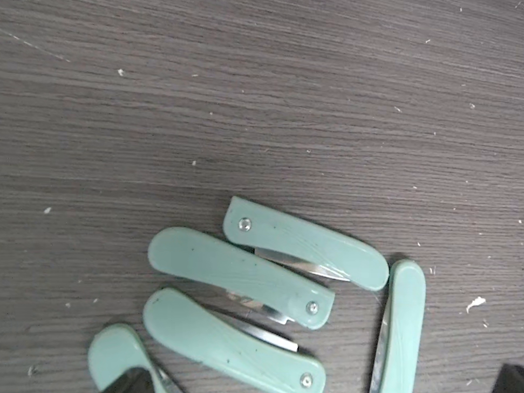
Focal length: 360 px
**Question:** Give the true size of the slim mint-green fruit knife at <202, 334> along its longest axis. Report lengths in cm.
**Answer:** 9.7 centimetres

